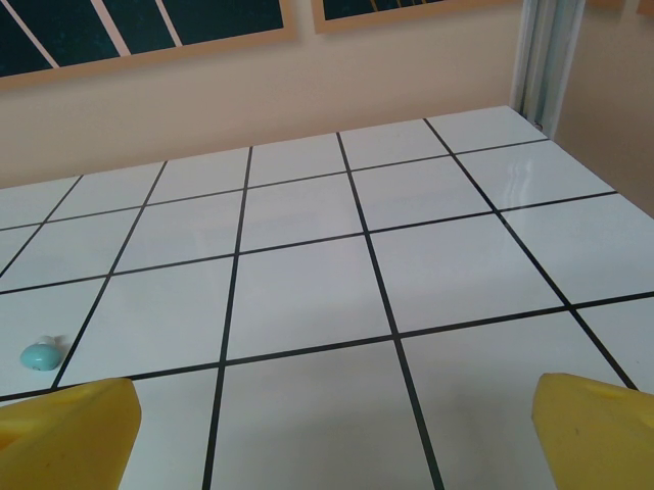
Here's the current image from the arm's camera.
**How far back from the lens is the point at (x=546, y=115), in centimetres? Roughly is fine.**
45

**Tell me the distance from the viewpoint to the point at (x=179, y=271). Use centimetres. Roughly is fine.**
30

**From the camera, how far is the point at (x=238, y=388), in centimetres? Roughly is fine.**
22

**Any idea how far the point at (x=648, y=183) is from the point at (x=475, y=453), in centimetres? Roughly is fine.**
30

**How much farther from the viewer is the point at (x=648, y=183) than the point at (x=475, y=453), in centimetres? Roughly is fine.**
16

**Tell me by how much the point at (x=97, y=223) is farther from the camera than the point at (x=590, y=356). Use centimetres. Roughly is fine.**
17

